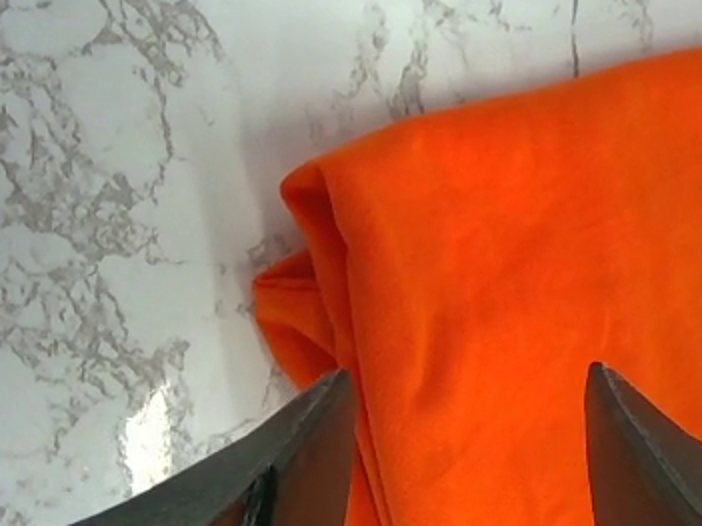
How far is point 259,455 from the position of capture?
0.337 feet

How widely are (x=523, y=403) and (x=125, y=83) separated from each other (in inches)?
5.32

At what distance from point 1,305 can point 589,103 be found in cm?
17.7

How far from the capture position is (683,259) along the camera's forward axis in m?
0.27

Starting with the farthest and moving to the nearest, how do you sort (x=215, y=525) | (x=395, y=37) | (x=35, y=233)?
(x=395, y=37)
(x=35, y=233)
(x=215, y=525)

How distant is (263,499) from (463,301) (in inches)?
5.21

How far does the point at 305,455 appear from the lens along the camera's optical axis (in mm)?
105

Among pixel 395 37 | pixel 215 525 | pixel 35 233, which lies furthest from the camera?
pixel 395 37

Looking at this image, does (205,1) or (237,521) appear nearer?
(237,521)

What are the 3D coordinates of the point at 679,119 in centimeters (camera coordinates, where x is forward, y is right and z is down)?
(27.1, 11.8, -5.2)

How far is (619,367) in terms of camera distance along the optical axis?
0.25 metres

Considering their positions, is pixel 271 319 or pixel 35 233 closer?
pixel 35 233

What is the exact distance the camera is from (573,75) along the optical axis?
273mm

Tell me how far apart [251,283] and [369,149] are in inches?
1.88

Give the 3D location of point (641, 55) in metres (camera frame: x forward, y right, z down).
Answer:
(0.292, 0.111, -0.081)

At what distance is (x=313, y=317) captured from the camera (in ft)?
0.67

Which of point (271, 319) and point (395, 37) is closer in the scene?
point (271, 319)

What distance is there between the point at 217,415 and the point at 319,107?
0.09m

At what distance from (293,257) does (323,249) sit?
16 mm

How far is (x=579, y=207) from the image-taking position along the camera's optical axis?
241 mm

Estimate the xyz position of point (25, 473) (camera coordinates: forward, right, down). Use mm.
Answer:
(188, -73, 48)

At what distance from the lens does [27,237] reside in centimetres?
18.6

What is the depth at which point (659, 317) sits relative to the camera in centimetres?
25.8
